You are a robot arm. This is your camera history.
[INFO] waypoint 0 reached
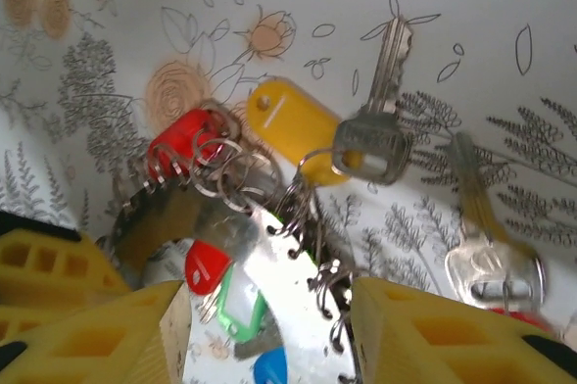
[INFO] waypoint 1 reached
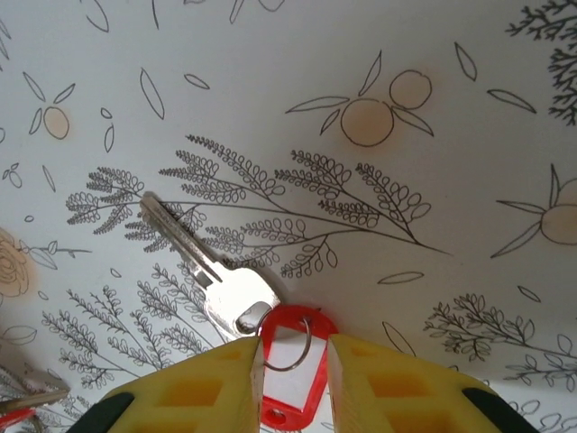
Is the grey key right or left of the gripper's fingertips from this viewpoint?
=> Left.
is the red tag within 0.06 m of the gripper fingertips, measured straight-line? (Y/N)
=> Y.
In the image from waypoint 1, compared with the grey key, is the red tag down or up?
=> Down.
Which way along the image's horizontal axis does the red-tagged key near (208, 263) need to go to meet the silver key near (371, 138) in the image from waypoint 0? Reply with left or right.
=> Right.
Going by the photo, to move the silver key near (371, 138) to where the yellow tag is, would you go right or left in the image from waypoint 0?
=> Left.
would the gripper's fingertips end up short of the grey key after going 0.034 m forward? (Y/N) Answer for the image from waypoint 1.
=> N.
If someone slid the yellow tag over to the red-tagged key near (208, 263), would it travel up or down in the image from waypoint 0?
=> Down.
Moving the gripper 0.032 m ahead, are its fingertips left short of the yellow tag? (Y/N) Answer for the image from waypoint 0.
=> Y.
